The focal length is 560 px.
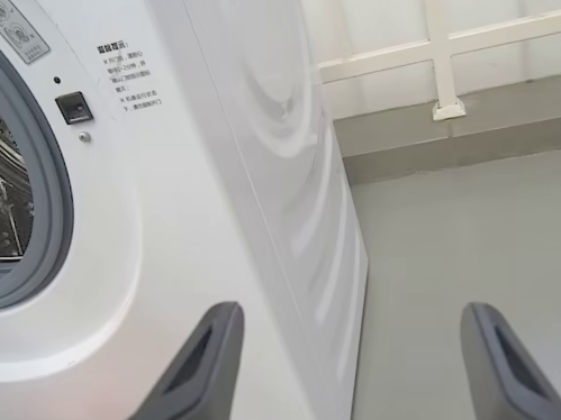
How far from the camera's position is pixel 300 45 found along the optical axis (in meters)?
0.79

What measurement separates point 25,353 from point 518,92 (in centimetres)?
127.9

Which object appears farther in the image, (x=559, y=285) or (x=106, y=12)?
(x=559, y=285)

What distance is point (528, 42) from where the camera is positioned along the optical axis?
55.51 inches

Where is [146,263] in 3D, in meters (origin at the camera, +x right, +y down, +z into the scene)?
(-0.119, 0.048, 0.503)

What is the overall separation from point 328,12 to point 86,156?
1.04 meters

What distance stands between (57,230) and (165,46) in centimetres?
21.8

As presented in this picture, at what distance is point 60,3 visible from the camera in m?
0.41

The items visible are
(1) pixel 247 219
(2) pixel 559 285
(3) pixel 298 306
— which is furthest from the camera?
(2) pixel 559 285

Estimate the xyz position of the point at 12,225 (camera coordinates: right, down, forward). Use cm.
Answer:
(-30.0, 1.9, 65.0)

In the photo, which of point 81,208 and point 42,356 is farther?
point 42,356

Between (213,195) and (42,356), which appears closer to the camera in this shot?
(213,195)

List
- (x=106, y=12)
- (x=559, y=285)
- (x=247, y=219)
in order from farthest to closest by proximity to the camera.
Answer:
(x=559, y=285)
(x=247, y=219)
(x=106, y=12)

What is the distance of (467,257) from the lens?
97.7 centimetres

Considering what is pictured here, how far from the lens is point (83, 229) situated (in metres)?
0.53

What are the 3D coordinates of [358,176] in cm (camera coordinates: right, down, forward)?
(19.0, -8.2, 136.4)

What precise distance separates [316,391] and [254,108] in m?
0.30

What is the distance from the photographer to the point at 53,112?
47.3 cm

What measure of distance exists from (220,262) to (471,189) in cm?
85.1

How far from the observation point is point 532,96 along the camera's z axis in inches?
53.34

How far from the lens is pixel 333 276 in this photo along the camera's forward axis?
73.8 centimetres

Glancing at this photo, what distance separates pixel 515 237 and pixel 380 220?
0.30 m

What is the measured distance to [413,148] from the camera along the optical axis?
130.6 centimetres
